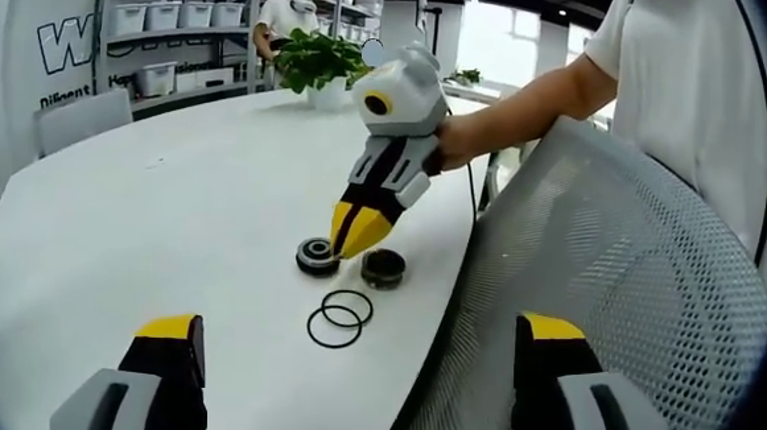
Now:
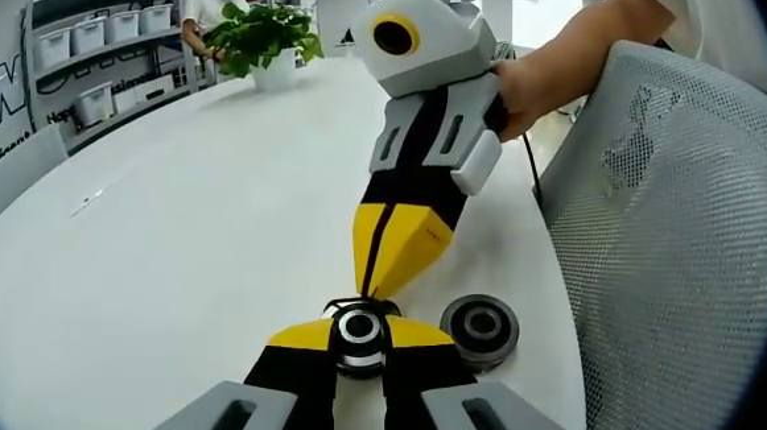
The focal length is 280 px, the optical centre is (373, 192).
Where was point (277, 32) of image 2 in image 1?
[333, 61]
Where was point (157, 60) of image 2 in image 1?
[222, 52]
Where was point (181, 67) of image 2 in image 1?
[243, 64]
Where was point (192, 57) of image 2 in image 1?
[255, 57]
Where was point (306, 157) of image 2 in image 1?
[331, 167]
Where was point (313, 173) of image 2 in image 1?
[332, 178]
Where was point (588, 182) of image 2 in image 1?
[506, 214]
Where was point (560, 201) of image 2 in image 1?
[489, 225]
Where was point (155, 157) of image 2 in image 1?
[219, 142]
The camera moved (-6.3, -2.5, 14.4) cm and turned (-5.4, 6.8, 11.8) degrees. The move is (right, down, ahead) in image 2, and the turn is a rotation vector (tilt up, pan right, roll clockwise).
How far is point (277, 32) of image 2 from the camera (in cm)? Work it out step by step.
Match in image 1: (333, 61)
Lens distortion: too large to triangulate
Estimated depth ≈ 67.1 cm
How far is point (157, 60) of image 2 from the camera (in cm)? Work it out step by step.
Match in image 1: (222, 52)
Lens distortion: too large to triangulate
Estimated depth ≈ 188.5 cm
